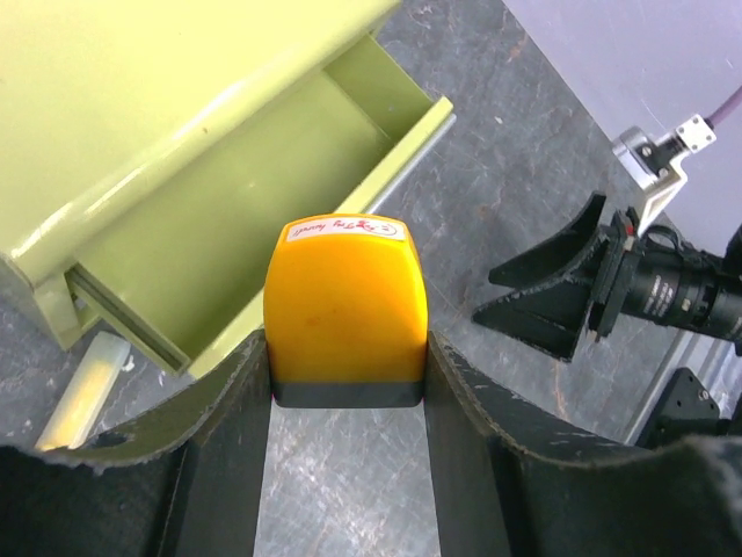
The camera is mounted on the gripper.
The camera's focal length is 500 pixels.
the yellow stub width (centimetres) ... 4.1
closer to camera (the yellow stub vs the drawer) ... yellow stub
